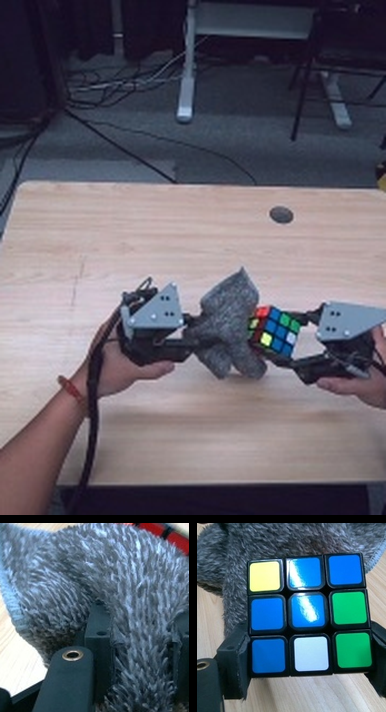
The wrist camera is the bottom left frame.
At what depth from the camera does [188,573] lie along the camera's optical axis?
0.097 m

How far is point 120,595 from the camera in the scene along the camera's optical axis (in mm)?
94

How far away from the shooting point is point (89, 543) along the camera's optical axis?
105 mm

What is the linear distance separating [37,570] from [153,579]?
0.054 m

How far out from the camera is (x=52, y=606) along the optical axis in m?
0.105

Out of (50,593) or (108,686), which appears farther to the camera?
(50,593)

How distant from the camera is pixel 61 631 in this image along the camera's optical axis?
0.106m

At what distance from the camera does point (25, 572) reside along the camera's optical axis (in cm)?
11.9

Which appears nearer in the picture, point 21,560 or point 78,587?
point 78,587

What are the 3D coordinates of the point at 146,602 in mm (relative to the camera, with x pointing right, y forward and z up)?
(20, 91, 6)

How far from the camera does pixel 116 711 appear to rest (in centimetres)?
8.4

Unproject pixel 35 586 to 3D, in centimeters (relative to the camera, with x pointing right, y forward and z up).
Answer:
(-2.5, 10.9, 1.3)

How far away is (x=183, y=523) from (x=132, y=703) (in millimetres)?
452

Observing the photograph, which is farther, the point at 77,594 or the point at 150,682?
the point at 77,594

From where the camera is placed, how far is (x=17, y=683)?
0.247 meters

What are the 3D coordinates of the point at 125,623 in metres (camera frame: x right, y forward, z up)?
(0.012, 0.090, -0.002)

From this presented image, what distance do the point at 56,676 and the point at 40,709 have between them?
0.46 inches

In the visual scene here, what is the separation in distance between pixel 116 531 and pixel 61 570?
2.9 cm

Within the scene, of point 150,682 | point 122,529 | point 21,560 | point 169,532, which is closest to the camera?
point 150,682

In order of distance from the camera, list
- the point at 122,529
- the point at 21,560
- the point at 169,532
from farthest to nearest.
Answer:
the point at 169,532 > the point at 21,560 > the point at 122,529

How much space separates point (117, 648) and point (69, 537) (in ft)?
0.186

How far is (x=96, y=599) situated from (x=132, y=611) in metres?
0.020

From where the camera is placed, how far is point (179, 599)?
0.094 m
